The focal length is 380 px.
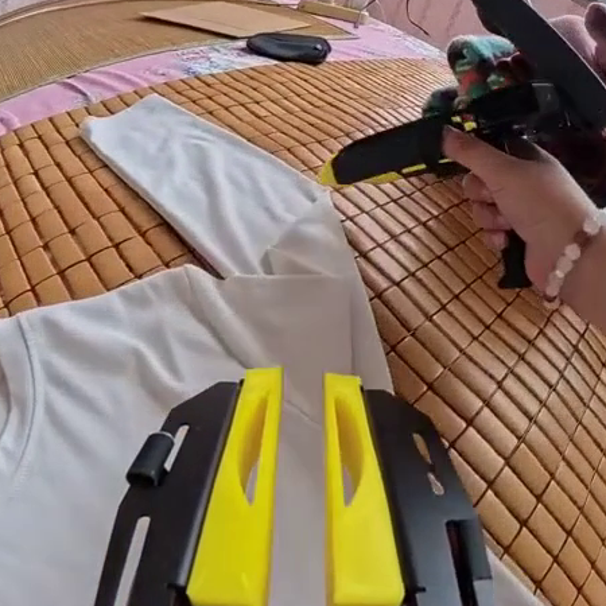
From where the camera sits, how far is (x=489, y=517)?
0.710ft

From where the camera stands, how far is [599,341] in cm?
36.2

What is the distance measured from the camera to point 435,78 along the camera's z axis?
2.539ft

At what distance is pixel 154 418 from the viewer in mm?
212

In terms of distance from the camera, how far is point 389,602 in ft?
0.170
